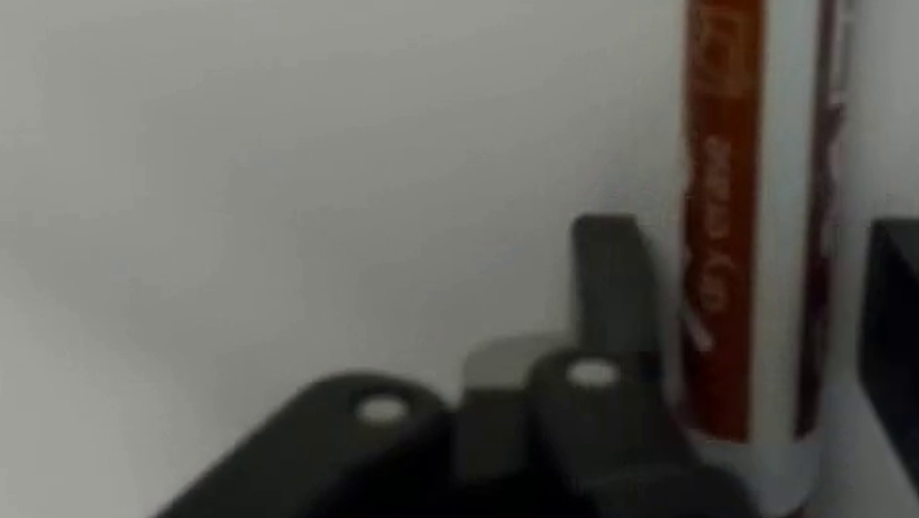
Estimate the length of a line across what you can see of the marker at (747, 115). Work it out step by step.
Actual size: about 1.8 cm
Edge pixels: (681, 112), (848, 122)
Apparent size = sqrt((848 - 681)^2 + (122 - 112)^2) = 167 px
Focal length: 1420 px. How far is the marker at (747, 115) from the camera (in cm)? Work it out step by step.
Depth = focal length * actual size / apparent size = 1420 * 1.8 / 167 = 15.3 cm
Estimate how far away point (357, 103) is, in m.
0.170
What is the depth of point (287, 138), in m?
0.172
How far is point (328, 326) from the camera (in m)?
0.179
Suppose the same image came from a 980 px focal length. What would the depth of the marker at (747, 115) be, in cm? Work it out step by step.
Depth = focal length * actual size / apparent size = 980 * 1.8 / 167 = 10.6 cm
